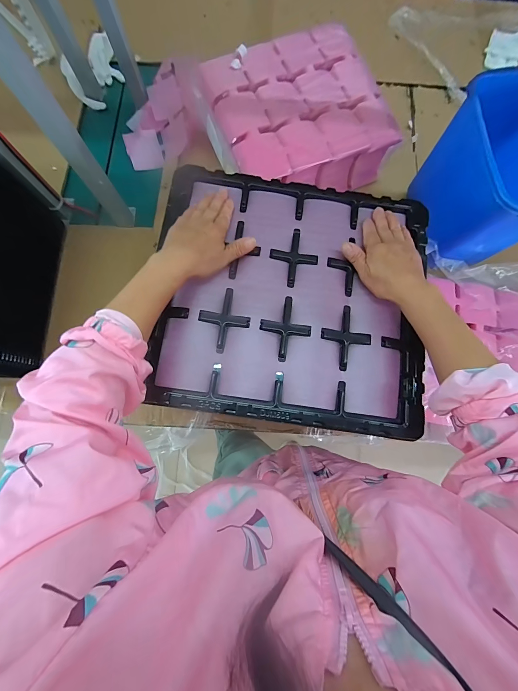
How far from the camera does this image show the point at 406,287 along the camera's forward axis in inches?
13.37

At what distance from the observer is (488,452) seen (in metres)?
0.276

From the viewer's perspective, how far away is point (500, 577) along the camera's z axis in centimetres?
18.8

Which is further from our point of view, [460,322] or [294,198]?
[294,198]

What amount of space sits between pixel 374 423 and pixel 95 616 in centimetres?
31.2

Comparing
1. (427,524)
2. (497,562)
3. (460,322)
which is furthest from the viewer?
(460,322)

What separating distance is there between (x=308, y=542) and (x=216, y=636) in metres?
0.101

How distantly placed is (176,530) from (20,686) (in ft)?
0.317

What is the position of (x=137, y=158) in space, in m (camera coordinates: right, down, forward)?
(-0.280, -0.431, 0.653)

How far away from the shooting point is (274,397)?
1.161ft

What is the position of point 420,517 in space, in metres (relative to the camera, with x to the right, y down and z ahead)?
(0.135, 0.144, 0.238)

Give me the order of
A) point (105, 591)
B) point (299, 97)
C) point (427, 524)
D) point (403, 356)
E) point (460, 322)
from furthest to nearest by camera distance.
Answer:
1. point (299, 97)
2. point (403, 356)
3. point (460, 322)
4. point (427, 524)
5. point (105, 591)

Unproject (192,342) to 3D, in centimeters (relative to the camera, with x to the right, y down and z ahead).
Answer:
(-8.6, -0.4, 36.7)

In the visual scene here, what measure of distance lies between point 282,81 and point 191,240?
45.6cm

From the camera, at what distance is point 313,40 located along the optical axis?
0.575 metres

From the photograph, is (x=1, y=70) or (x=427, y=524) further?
(x=1, y=70)

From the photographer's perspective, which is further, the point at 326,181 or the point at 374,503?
the point at 326,181

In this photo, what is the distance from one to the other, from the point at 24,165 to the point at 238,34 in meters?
0.673

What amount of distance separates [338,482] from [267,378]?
0.144m

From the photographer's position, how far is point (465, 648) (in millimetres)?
155

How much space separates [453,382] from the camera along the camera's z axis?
0.293m

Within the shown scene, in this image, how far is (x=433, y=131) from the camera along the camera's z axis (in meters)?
0.701

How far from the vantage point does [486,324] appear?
0.566 metres
